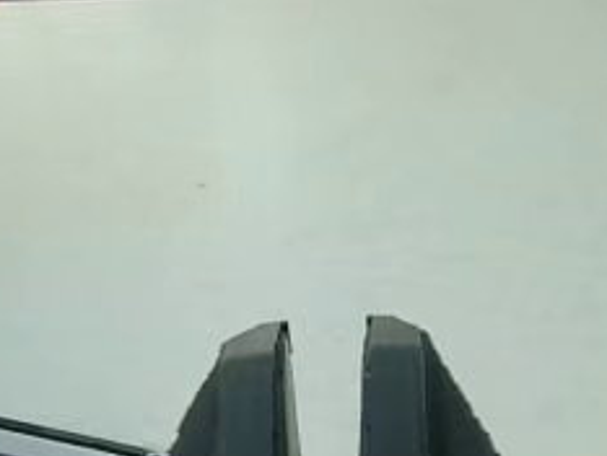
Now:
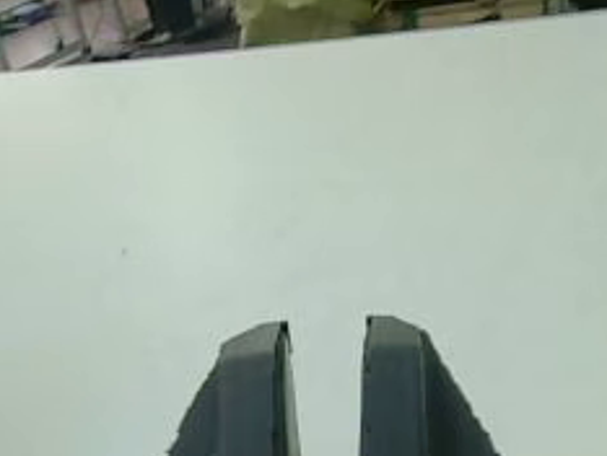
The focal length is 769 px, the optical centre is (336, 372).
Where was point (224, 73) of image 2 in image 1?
[298, 13]
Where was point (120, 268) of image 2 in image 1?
[194, 203]
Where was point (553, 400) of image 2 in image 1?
out of view
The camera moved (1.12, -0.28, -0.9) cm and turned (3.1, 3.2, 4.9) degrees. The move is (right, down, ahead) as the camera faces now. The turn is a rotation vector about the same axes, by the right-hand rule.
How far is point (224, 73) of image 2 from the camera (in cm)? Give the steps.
Same point in image 1: (298, 13)
Lens distortion: small
With the camera's turn undone = (298, 13) rotated by (-3.1, -3.2, -4.9) degrees = (228, 67)
Parallax in y = 67 - 73 = -6 px, too small to triangulate
Depth ≈ 66.0 cm
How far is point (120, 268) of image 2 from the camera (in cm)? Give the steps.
Same point in image 1: (194, 203)
Lens distortion: small
With the camera's turn undone = (194, 203) rotated by (-3.1, -3.2, -4.9) degrees = (139, 259)
Parallax in x = 139 - 120 = 19 px
Pixels from centre = 139 - 336 = -197 px
Depth = (focal length * move right - pixels from centre * move ahead) / parallax = (769 * 1.12 - (-197) * (-0.9)) / 19 = (861.28 - 177.3) / 19 = 683.98 / 19 = 36.0 cm
